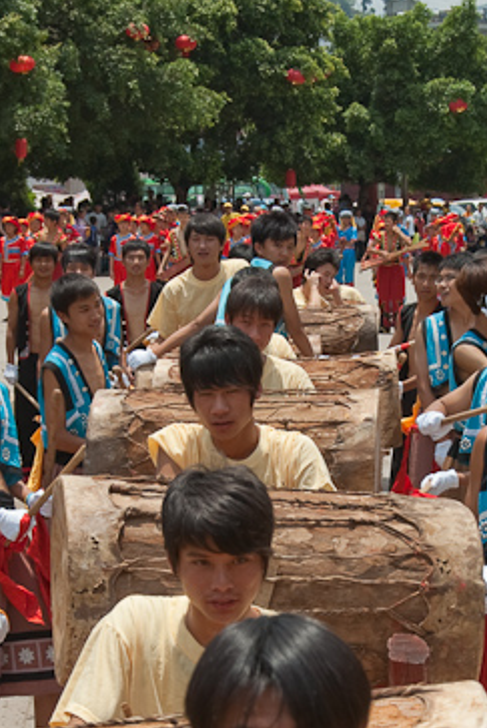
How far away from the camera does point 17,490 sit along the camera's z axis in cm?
660

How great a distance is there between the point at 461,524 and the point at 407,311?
1144 cm

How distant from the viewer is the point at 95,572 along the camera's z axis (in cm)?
494

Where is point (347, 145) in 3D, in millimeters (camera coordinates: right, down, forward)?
(3145, -6539, 52682)

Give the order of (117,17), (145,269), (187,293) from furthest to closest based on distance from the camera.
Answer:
(117,17) > (145,269) > (187,293)

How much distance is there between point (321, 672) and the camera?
88.3 inches

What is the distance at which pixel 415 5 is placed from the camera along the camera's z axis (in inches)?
2050

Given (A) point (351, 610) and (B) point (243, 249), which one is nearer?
(A) point (351, 610)

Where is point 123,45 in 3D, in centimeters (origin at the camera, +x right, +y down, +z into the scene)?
(-248, -658, 3675)

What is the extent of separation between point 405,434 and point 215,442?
4.79m

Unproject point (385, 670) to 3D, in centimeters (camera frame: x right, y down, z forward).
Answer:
(40, 87, 486)

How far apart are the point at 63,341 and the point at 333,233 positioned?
1822 centimetres

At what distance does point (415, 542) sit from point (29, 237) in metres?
17.5

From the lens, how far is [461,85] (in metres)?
52.4

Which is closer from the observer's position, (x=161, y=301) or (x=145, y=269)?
(x=161, y=301)

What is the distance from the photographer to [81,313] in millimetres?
7587

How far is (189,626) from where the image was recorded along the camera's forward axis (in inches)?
141

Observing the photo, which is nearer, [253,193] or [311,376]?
[311,376]

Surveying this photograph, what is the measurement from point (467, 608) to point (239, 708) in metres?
2.60

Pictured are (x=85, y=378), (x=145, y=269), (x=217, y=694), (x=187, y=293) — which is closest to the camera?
(x=217, y=694)

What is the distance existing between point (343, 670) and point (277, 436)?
2.89 metres

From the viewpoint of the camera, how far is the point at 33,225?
2540 centimetres

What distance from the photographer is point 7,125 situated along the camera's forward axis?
32.2 metres
